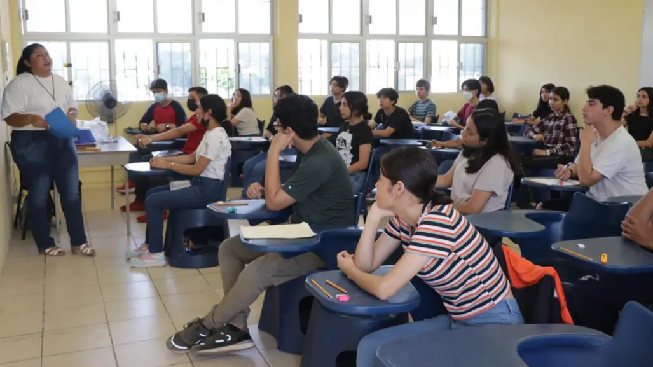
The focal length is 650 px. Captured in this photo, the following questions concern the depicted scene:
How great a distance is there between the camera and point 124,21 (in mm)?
7828

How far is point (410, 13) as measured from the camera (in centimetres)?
933

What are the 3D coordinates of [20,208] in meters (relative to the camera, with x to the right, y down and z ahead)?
(-2.49, 0.21, 5.29)

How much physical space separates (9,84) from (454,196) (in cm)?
302

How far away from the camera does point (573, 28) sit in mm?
8188

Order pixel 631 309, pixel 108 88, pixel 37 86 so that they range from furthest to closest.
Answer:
pixel 108 88, pixel 37 86, pixel 631 309

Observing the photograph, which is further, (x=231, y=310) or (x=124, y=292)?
(x=124, y=292)

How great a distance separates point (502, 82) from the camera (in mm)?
9633

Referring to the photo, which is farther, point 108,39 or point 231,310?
point 108,39

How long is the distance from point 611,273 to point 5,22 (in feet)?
17.2

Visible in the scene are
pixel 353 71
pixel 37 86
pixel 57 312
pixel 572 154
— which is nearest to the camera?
pixel 57 312

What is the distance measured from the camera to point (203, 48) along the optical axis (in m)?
8.26

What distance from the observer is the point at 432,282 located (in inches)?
76.0

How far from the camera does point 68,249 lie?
4688 mm

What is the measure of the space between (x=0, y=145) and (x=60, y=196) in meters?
0.64

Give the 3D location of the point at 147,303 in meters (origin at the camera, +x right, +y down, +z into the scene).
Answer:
(-0.97, 0.65, 3.52)

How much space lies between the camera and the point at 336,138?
4.95m

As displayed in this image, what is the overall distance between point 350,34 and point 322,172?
654cm

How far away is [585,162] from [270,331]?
1.84 metres

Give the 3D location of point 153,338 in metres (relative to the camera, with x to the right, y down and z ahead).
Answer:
(-0.81, 0.73, 3.04)

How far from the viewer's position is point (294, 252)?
2.64m

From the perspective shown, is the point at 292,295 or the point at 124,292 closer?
the point at 292,295

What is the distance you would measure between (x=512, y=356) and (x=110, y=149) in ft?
13.2
